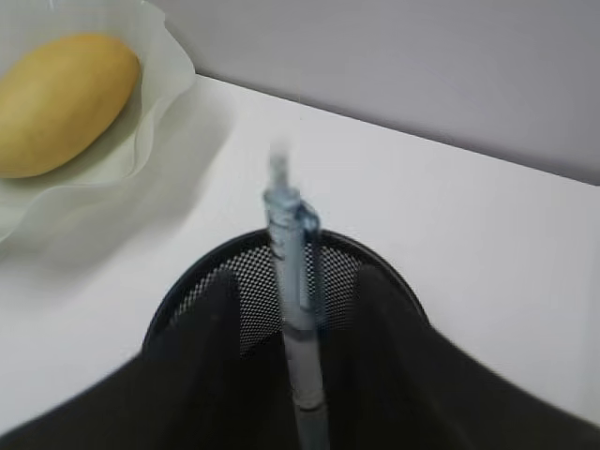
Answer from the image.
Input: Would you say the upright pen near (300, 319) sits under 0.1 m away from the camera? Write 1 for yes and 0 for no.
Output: 0
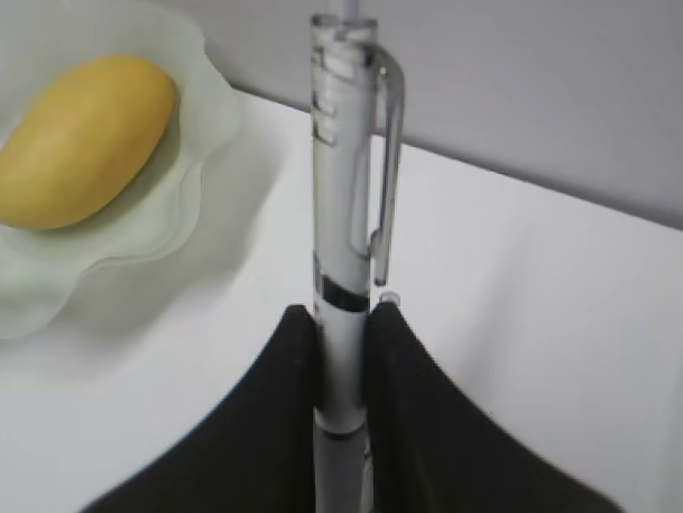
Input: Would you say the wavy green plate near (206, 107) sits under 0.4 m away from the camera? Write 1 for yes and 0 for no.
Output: 1
